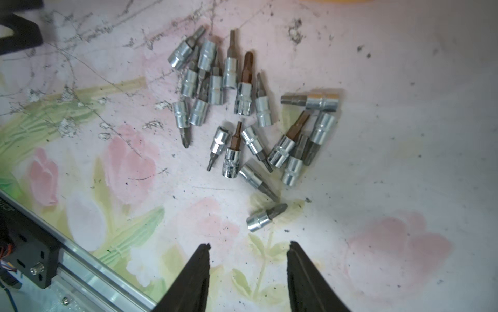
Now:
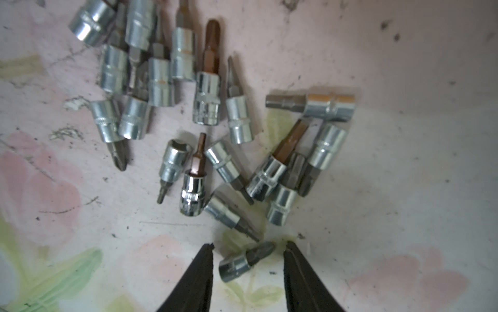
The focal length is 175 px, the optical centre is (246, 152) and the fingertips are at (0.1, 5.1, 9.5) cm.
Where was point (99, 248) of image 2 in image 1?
[163, 206]
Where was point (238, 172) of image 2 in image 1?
[262, 147]
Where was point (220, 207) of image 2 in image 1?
[248, 172]
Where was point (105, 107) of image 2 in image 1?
[181, 106]
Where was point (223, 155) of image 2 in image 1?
[252, 135]
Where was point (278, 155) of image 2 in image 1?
[289, 135]
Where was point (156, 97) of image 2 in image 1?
[212, 98]
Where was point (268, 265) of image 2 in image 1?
[284, 224]
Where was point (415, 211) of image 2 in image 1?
[397, 180]
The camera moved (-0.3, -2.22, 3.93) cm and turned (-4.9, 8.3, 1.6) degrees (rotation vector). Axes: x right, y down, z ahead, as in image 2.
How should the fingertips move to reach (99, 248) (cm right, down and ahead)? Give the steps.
Same point in image 1: (163, 206)
Lens distortion: small
Corrected for the turn = (163, 206) rotated by (4.9, -8.3, -1.6) degrees = (133, 197)
Disparity in y = 197 − 248 = -51 px
Pixels from centre = 197 − 152 = 45 px
Depth = (focal length × move down − pixels from centre × move ahead) / disparity = (175 × (-2.22) − 45 × 3.93) / (-51) = (-388.5 − 176.85) / (-51) = -565.35 / (-51) = 11.1 cm
Right of the camera ≈ -9.4 cm
Down from the camera ≈ 5.7 cm
From the fingertips = (right, down, depth) − fingertips = (-9.4, 5.7, 11.1) − (0.1, 5.1, 9.5) = (-9.5, 0.6, 1.6) cm
Is that point where the fingertips would close? no
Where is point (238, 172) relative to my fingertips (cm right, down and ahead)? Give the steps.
Same point in image 1: (262, 147)
Lens distortion: small
Corrected for the turn = (262, 147) rotated by (4.9, -8.3, -1.6) degrees = (236, 132)
Disparity in y = 132 − 172 = -40 px
Pixels from centre = 132 − 152 = -20 px
Depth = (focal length × move down − pixels from centre × move ahead) / disparity = (175 × (-2.22) − (-20) × 3.93) / (-40) = (-388.5 − (-78.6)) / (-40) = -309.9 / (-40) = 7.7 cm
Right of the camera = (x − centre x) × depth / focal length = (238 − 246) × 7.7 / 175 = -0.4 cm
Down from the camera = (y − centre y) × depth / focal length = (172 − 152) × 7.7 / 175 = 0.9 cm
From the fingertips = (right, down, depth) − fingertips = (-0.4, 0.9, 7.7) − (0.1, 5.1, 9.5) = (-0.5, -4.2, -1.8) cm
Is that point where the fingertips would close? no
